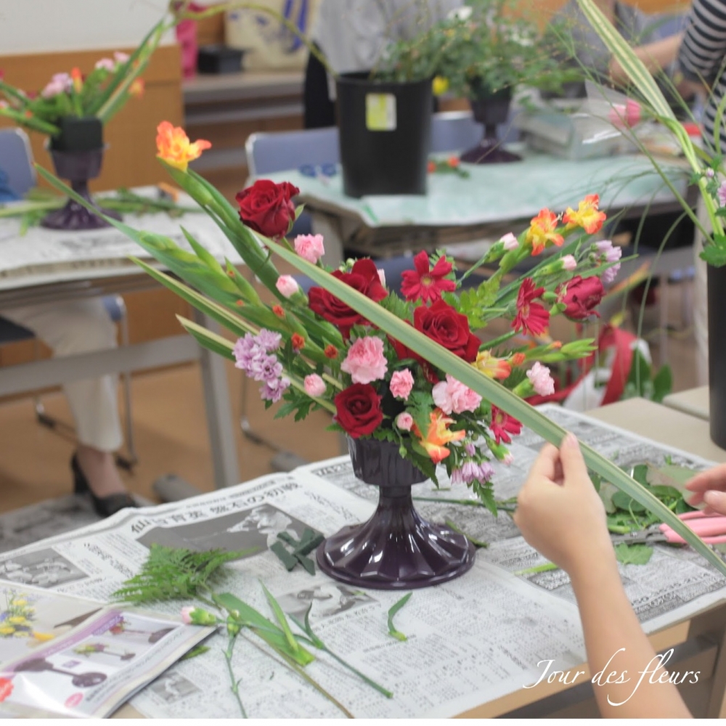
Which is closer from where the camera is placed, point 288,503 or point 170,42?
point 288,503

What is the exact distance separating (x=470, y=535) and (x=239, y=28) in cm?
397

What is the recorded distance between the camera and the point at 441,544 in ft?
3.30

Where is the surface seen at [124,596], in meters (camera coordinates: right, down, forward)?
(-0.22, 0.22, 0.95)

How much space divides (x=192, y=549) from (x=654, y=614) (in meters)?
0.45

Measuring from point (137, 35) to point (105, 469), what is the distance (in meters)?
1.64

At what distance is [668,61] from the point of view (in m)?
2.62

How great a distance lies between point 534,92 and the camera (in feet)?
10.1

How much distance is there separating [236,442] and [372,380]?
2.22m

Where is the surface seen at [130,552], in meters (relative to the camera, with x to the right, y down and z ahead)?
(-0.24, 0.19, 1.05)

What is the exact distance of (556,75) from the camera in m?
2.33

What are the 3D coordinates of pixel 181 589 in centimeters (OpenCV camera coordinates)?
(-17, 21, 95)

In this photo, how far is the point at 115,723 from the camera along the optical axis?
0.75m

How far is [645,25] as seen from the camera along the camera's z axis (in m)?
4.14

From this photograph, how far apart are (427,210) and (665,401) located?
0.95m

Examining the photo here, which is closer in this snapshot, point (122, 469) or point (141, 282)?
point (141, 282)

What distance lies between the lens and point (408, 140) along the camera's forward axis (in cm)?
233

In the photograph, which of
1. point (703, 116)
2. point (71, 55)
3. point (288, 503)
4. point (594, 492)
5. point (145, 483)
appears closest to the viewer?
point (594, 492)

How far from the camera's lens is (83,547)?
42.1 inches

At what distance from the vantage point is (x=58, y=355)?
2436 mm

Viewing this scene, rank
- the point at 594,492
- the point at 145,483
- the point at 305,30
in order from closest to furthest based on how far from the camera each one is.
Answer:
1. the point at 594,492
2. the point at 145,483
3. the point at 305,30

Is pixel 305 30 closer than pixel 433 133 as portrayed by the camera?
No

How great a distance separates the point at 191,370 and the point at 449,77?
4.91 feet
